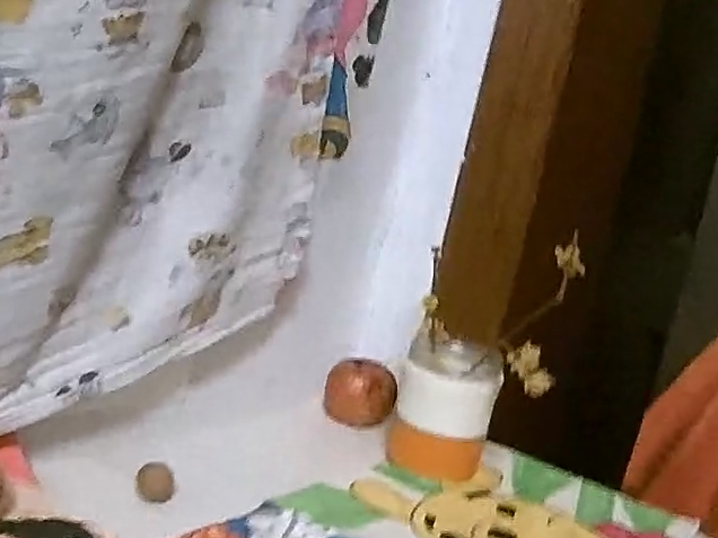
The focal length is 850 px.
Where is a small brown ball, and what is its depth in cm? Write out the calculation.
Location: (358, 386)
Edge pixels: (353, 427), (367, 358)
Size in the image = √((367 − 353)² + (427 − 358)²) = 70 px
Real size ≈ 6.3 cm
Distance = focal length × real size / size in the image = 850 × 6.3 / 70 = 76.5 cm
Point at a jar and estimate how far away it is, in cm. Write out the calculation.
Location: (453, 381)
Edge pixels: (426, 477), (461, 340)
Size in the image = √((461 − 426)² + (477 − 340)²) = 141 px
Real size ≈ 11.5 cm
Distance = focal length × real size / size in the image = 850 × 11.5 / 141 = 69.3 cm
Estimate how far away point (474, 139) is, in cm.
74.7
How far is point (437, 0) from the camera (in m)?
0.741
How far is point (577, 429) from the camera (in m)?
0.962
